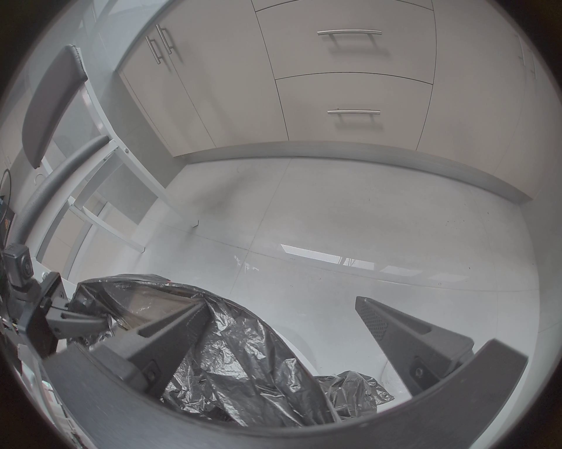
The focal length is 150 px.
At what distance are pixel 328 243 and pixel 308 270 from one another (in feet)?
0.30

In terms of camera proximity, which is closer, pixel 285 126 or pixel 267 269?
pixel 267 269

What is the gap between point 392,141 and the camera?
1.256 ft

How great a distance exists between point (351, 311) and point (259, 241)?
30.8cm

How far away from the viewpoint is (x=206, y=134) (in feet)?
1.99

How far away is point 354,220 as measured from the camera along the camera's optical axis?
41.5 centimetres

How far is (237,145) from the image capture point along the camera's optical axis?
0.62 meters

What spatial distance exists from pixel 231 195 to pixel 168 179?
0.59 metres

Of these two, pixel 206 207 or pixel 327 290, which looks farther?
pixel 206 207

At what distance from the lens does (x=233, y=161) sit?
763 mm

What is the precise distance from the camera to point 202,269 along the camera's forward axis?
0.44m

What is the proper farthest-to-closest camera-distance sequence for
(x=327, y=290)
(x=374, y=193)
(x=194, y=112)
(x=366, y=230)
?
(x=194, y=112) → (x=374, y=193) → (x=366, y=230) → (x=327, y=290)

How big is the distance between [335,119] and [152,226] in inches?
37.03

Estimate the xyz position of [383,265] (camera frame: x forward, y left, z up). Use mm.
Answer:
(328, -256, -101)

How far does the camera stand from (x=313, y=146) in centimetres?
56.5

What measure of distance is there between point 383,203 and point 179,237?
0.75 meters

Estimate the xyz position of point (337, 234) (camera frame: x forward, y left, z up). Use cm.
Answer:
(40.6, -15.6, -2.8)

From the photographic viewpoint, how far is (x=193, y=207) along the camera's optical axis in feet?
2.07

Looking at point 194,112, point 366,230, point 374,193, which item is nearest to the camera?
point 366,230

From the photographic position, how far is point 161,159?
2.436 ft

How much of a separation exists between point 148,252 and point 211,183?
44.6 cm

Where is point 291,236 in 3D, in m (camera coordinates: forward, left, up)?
(0.438, -0.030, -0.033)
